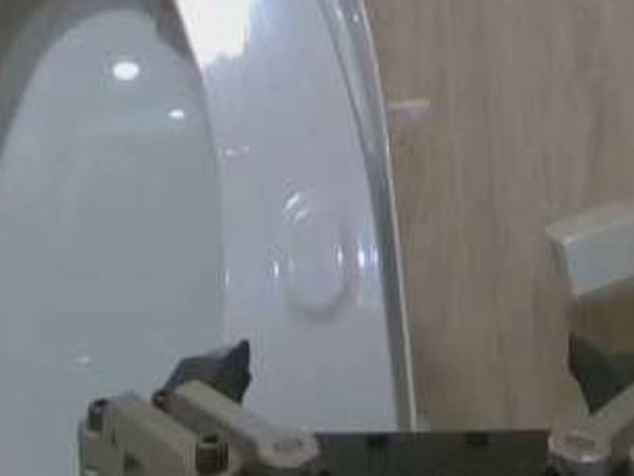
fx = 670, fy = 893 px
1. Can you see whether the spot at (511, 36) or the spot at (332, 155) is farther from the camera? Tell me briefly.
Probably the spot at (511, 36).
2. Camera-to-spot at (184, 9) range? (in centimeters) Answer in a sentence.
Its depth is about 37.6 centimetres.
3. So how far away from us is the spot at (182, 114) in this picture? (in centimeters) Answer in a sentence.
I'd estimate 40.5 centimetres.
